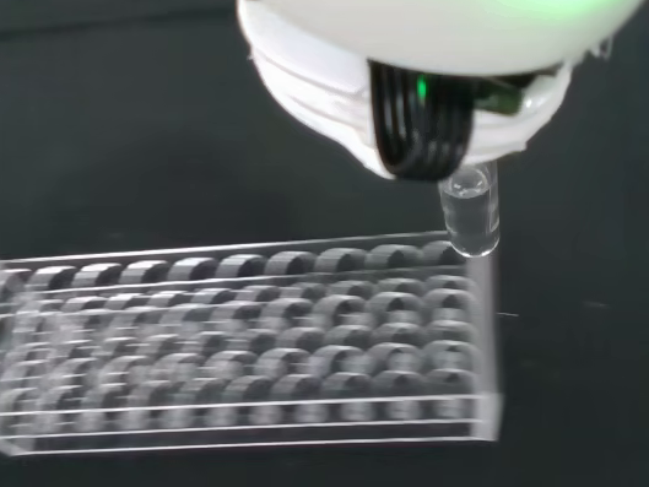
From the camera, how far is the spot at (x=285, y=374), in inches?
15.8 inches

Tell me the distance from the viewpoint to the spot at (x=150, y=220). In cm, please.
46.5 centimetres

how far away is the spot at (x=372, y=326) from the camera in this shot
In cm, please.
40.6 centimetres

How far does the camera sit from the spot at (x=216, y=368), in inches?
16.0 inches

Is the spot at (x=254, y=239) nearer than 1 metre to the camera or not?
yes

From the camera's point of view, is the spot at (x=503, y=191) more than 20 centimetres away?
yes

